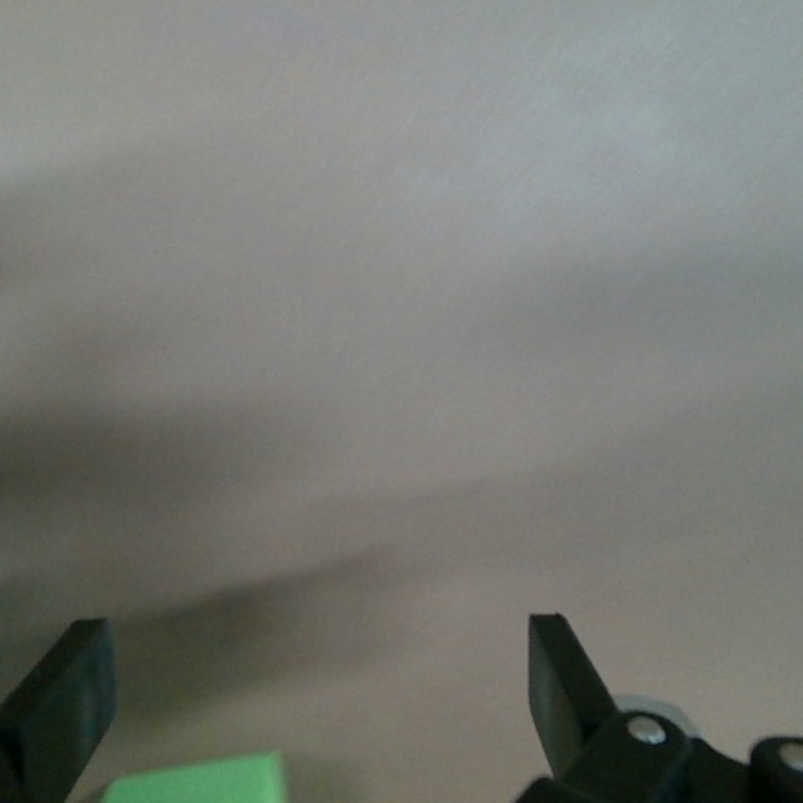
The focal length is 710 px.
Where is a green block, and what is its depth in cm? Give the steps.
Location: (263, 774)
Opposite edges: (121, 778), (281, 778)
Size in the image = 281 − 121 = 160 px
Real size ≈ 5.9 cm
Distance = focal length × real size ÷ size in the image = 710 × 5.9 ÷ 160 = 26.2 cm
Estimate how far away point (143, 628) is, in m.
0.251
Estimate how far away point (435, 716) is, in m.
0.265
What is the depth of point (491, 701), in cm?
26.6
